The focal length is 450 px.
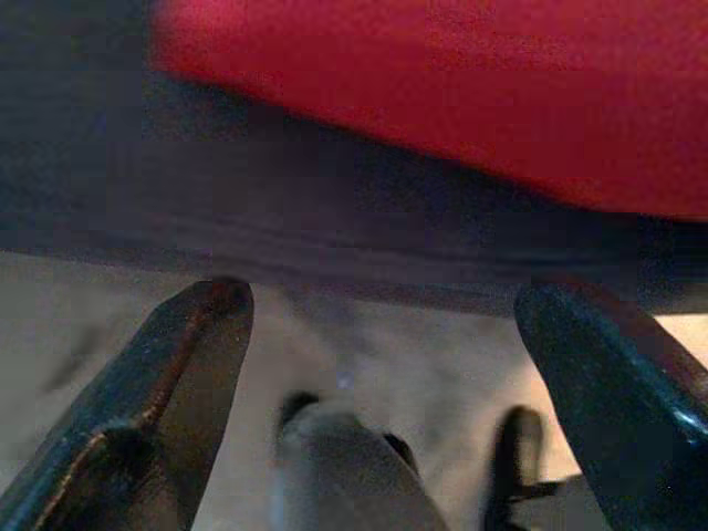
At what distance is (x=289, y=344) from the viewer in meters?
0.617

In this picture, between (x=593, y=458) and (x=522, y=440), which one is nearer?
(x=593, y=458)

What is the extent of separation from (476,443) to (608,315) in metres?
0.621

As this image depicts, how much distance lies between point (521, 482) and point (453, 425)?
0.370 ft

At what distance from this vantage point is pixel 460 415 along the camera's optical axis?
63.2 cm

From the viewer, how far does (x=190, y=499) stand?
7.0cm

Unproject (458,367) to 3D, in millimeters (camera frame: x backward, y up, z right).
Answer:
(-638, -150, 143)

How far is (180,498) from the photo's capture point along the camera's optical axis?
0.219 feet

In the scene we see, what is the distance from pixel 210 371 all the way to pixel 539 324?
0.065 meters

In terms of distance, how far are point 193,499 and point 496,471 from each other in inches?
25.19

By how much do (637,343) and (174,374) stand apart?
69 mm

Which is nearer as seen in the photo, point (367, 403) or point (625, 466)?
point (625, 466)

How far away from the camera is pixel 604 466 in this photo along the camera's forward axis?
71mm

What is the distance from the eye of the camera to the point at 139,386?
0.061 m

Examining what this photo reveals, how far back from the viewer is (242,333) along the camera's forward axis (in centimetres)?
9.2

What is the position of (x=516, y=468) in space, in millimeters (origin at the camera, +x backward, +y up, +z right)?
(-606, -282, 216)

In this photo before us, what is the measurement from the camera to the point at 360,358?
0.625 m

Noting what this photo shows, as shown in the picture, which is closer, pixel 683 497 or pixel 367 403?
pixel 683 497

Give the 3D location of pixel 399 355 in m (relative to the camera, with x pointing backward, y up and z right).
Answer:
(-0.631, -0.131, 0.058)

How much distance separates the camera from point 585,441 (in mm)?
76

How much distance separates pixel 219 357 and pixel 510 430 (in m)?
0.645
